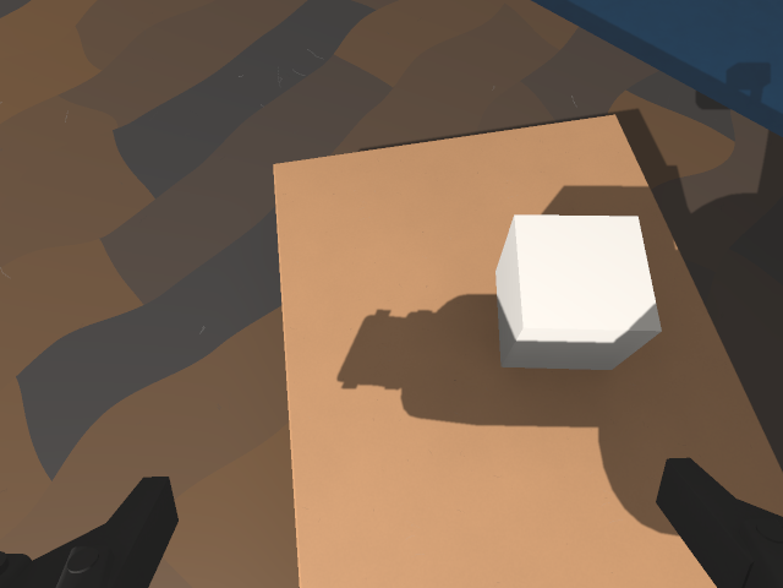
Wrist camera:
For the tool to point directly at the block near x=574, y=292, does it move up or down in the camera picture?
up
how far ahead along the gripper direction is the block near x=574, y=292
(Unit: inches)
1.8 inches
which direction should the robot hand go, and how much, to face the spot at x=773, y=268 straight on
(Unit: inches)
right 7.2 inches / up 0.2 inches
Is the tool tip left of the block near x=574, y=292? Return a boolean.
true
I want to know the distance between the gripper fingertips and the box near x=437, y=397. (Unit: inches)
2.4 inches
